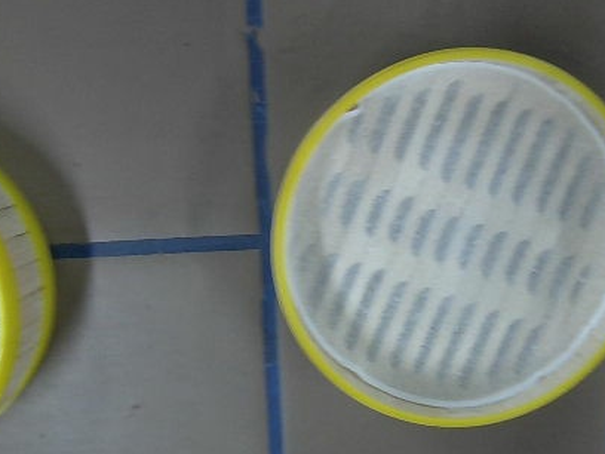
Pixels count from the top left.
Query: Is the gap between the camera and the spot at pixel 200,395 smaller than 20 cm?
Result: No
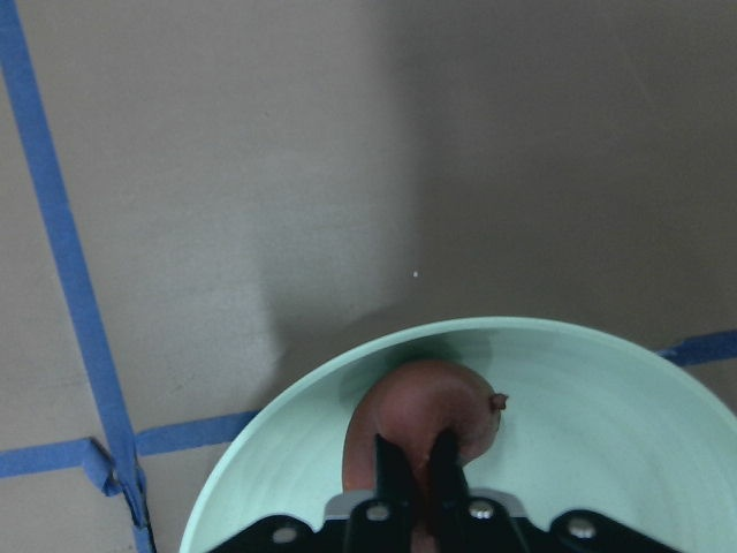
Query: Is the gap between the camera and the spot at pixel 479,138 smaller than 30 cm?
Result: Yes
